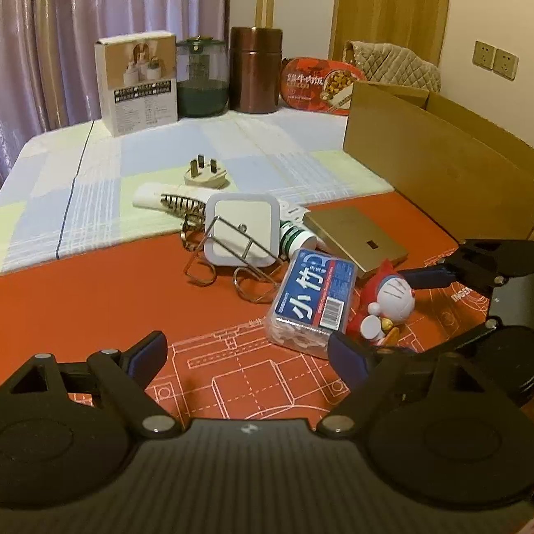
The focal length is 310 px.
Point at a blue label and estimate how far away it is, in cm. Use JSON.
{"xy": [317, 293], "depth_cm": 22.4}
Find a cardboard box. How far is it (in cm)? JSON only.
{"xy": [136, 69], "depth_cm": 44.1}
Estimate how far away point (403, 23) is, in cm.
64.7
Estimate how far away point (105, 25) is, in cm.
95.5
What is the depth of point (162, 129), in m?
0.531
